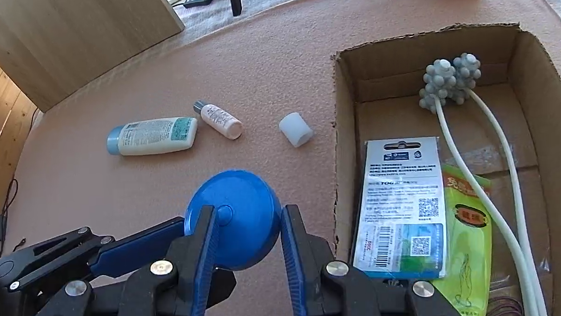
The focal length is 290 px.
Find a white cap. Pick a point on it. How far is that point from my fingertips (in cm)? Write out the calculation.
Where the fingertips would meet: at (250, 218), depth ≈ 12.9 cm
White cap: at (292, 124), depth ≈ 25.3 cm
Ahead = object depth − fingertip depth = 25.3 − 12.9 = 12.4 cm
Right of the fingertips ≈ 3.8 cm
Down from the fingertips ≈ -5.0 cm
Total distance = √(ahead² + right² + down²) = √(12.4² + 3.8² + (-5.0)²) = 13.9 cm
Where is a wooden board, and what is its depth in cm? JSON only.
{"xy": [62, 2], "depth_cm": 42.4}
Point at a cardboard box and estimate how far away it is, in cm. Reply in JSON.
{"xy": [379, 76], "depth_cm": 20.9}
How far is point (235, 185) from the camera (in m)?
0.133
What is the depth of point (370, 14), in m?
0.285
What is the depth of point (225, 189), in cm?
13.5
